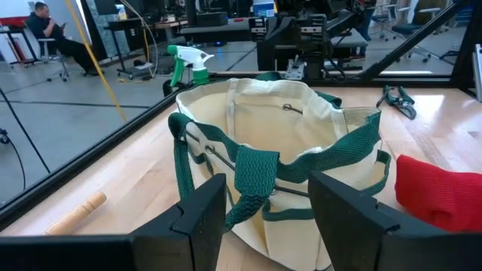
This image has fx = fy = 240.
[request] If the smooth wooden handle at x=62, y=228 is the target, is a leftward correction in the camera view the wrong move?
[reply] No
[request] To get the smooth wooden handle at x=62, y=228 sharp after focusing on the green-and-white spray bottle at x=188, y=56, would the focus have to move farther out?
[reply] No
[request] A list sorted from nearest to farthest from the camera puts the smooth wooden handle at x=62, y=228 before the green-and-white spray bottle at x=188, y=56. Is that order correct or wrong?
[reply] Correct
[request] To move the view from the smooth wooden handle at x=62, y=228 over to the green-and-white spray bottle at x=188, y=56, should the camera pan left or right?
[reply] Right
